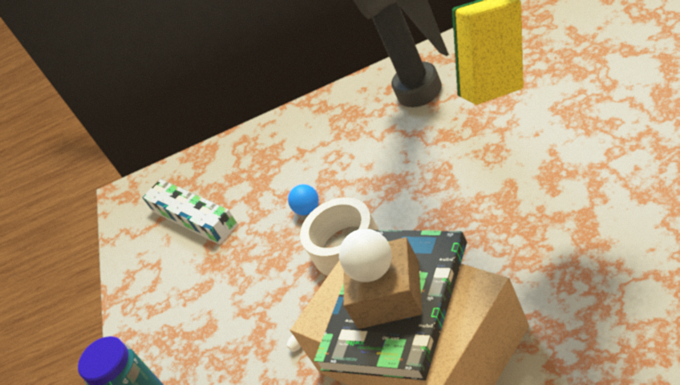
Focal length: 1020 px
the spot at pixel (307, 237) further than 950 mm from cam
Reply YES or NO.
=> YES
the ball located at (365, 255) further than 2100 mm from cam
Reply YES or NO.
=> NO
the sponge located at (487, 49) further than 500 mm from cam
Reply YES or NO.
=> YES
